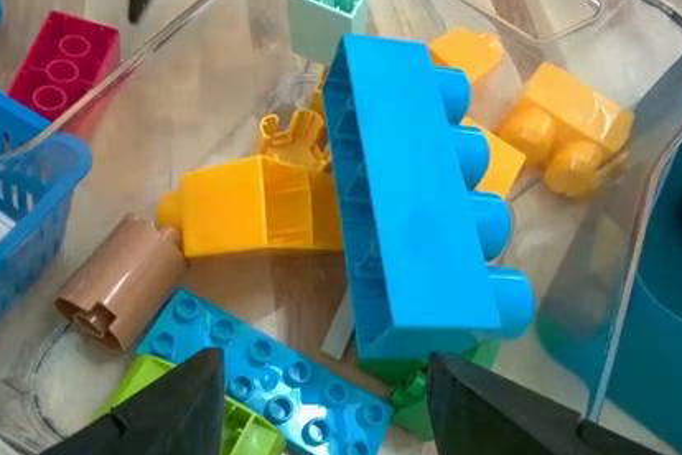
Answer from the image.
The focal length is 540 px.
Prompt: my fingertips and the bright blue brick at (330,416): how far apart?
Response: 97 millimeters.

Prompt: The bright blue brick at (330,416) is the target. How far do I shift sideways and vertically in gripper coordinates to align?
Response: Right by 9 millimeters; down by 62 millimeters.

